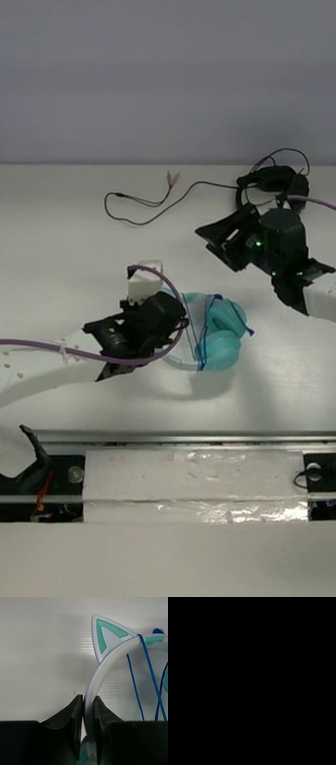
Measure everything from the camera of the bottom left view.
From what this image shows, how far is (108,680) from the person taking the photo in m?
0.224

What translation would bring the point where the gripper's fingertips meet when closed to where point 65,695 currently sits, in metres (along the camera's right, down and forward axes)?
(-0.034, 0.005, 0.071)

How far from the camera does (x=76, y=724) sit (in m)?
0.093

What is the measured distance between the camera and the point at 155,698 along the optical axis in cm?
22.7

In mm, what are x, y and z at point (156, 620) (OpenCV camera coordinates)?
(126, -104, 229)

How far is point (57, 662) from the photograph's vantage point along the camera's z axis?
0.220m

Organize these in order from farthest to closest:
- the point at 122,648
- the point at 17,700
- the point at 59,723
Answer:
the point at 17,700 → the point at 122,648 → the point at 59,723

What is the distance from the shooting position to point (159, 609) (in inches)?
9.02

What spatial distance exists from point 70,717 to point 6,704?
170 mm

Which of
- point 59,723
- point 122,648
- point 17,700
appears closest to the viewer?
point 59,723

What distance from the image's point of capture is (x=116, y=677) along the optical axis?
22.4cm

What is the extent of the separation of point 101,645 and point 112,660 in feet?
0.058

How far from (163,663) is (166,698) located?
0.062 metres

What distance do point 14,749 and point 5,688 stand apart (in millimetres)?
212

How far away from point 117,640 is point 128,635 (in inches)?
0.47

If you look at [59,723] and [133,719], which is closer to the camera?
[59,723]

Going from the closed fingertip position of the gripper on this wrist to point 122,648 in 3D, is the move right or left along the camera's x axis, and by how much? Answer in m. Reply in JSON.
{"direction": "right", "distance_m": 0.032}

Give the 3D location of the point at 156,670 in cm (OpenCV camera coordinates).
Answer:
(12.6, -1.7, 22.7)

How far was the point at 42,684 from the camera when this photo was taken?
0.717 ft

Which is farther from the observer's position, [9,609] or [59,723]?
[9,609]

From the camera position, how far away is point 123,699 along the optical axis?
224 millimetres

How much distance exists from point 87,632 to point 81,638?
0.015 meters

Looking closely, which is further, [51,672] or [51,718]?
[51,672]

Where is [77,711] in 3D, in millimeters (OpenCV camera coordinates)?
(-5, 22, 99)

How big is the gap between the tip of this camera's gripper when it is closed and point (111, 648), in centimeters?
5.7

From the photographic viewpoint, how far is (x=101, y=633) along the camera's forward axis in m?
0.132

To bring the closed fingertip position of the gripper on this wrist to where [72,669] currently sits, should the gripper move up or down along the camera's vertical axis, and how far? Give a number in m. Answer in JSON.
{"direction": "up", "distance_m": 0.036}
